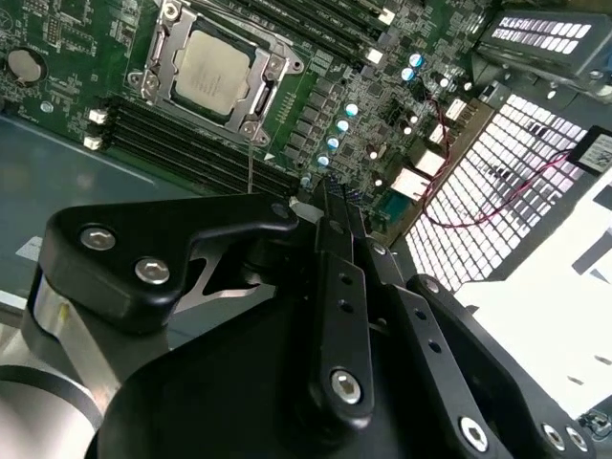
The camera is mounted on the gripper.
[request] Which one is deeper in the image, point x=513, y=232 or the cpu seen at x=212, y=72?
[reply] cpu seen at x=212, y=72
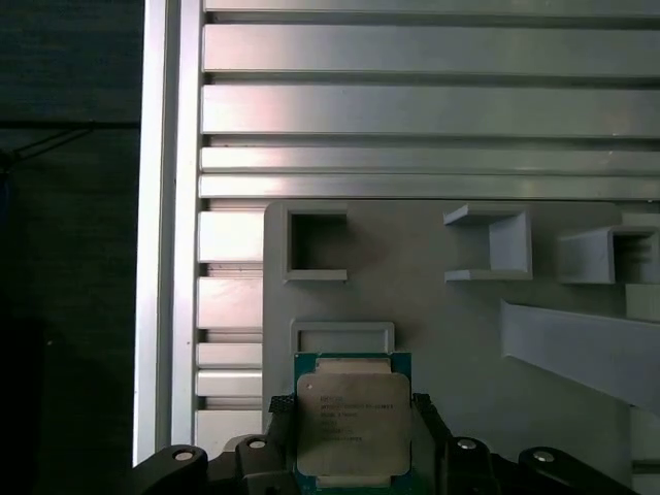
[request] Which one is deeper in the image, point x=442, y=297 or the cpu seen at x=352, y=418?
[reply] point x=442, y=297
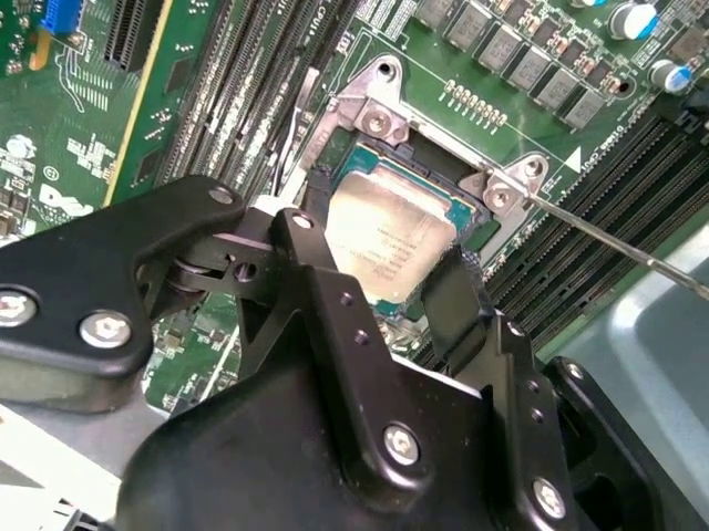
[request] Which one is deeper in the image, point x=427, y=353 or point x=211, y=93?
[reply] point x=427, y=353
